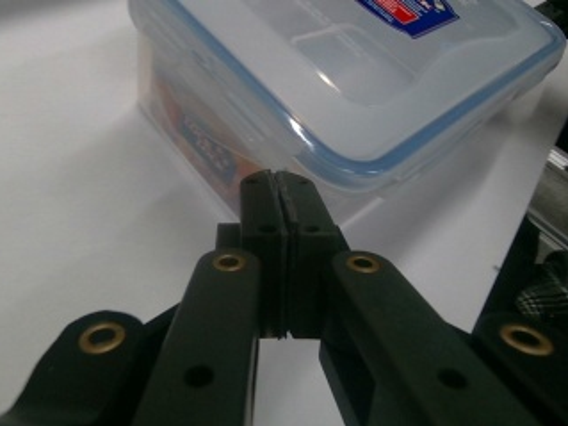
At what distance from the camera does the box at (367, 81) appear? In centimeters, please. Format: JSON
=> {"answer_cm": 14.7}
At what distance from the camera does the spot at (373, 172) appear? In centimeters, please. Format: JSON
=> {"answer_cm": 12.6}
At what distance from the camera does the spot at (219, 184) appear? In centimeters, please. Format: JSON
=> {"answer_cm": 16.8}
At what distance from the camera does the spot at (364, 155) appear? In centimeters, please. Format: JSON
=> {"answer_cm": 12.8}
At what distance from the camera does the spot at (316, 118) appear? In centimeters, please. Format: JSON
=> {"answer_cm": 12.7}
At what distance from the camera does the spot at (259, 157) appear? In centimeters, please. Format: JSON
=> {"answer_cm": 13.7}
